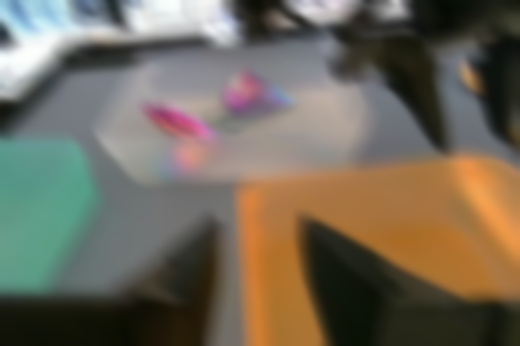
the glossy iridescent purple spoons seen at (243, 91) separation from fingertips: 319 millimeters
